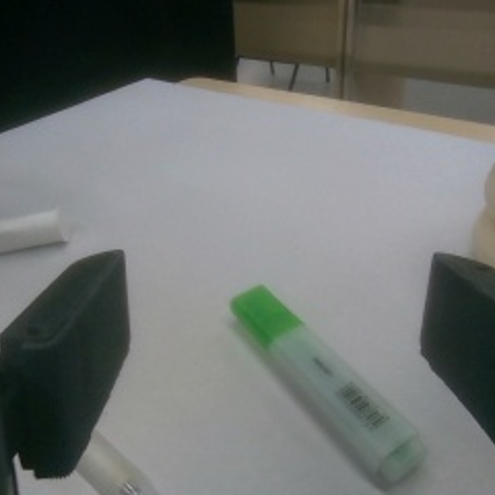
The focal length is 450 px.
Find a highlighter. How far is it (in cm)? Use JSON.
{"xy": [370, 425], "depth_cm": 18.4}
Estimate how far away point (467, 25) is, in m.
1.45
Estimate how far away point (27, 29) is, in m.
0.91
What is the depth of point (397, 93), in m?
2.08
